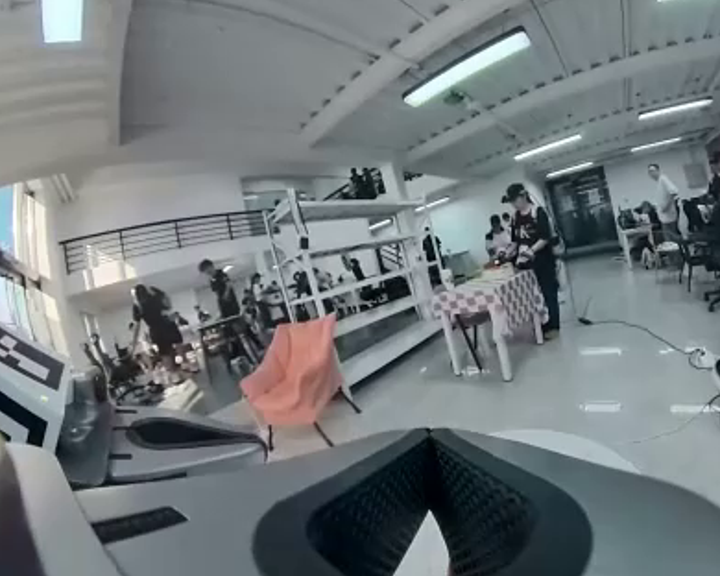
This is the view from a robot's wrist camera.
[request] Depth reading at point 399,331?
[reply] 3.75 m.
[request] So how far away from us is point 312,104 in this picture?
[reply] 2.50 m.
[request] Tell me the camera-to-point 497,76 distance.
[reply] 2.30 m.
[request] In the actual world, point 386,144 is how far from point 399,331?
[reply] 2.65 m.
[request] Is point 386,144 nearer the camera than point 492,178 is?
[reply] Yes.
